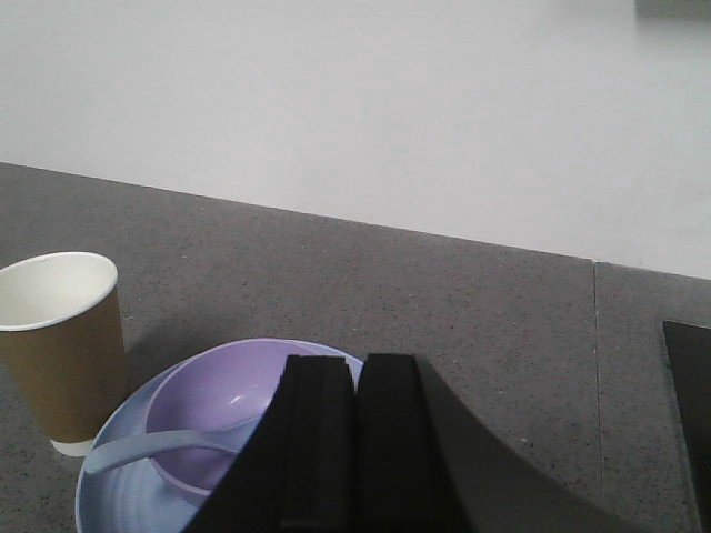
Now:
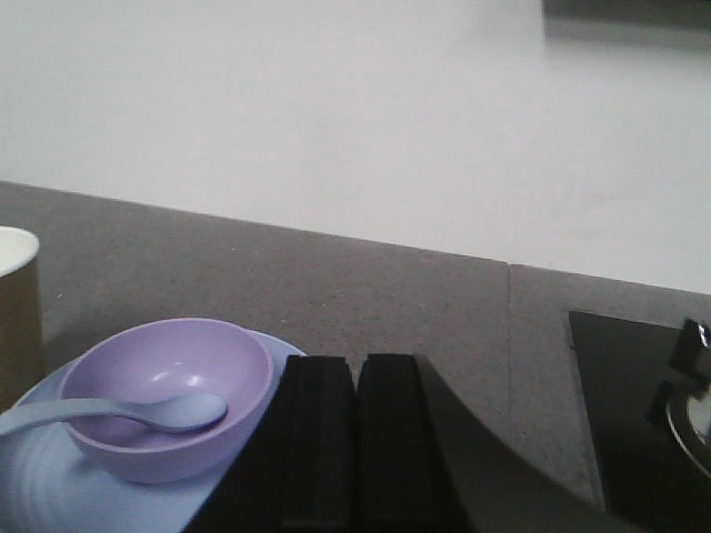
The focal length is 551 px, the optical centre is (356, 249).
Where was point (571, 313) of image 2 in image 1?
[665, 324]
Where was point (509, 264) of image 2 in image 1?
[594, 263]
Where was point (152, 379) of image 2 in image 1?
[231, 402]
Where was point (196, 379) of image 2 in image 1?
hidden
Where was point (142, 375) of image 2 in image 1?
[221, 399]
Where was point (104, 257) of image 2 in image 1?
[179, 256]
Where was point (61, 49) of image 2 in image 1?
[131, 44]
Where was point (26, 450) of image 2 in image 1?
[113, 472]
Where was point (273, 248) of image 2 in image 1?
[343, 245]
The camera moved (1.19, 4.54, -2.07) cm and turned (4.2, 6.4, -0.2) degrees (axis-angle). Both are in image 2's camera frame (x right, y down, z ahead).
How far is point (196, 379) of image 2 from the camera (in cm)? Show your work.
In image 1: hidden, so can't triangulate
Depth ≈ 42.4 cm
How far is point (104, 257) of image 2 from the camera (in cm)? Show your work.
In image 1: (179, 256)
Lens distortion: small
Without the rotation = (179, 256) rotated by (-4.2, -6.4, 0.2) degrees = (107, 297)
Shift in y = 297 - 257 = 40 px
Pixels from centre = 297 - 249 = 48 px
Depth = (focal length * move down - pixels from centre * move ahead) / shift = (551 * 4.54 - 48 * (-2.07)) / 40 = (2501.54 - (-99.36)) / 40 = 2600.9 / 40 = 65.0 cm
